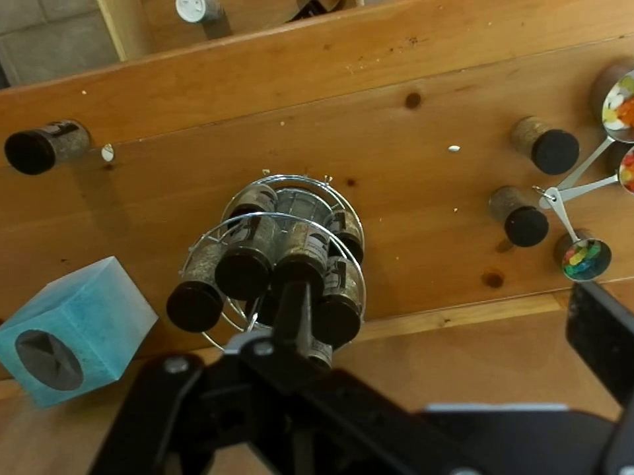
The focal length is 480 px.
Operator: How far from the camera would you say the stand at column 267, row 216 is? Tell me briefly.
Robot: It's 45.7 centimeters away.
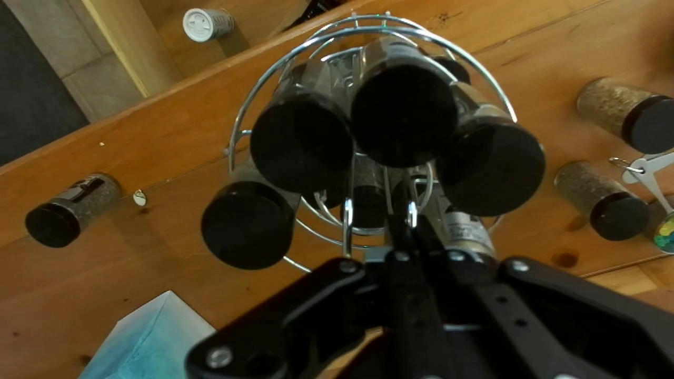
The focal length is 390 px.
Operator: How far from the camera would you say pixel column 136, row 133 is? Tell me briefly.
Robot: It's 41.2 centimeters away.
